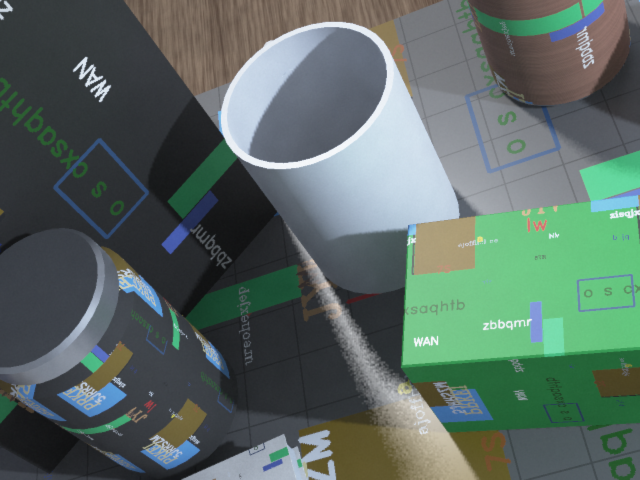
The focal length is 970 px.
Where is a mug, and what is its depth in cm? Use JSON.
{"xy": [352, 180], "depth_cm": 41.2}
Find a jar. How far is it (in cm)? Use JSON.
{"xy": [109, 356], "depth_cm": 38.9}
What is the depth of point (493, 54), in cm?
49.2
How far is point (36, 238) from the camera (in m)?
0.411
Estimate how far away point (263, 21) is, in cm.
186.5
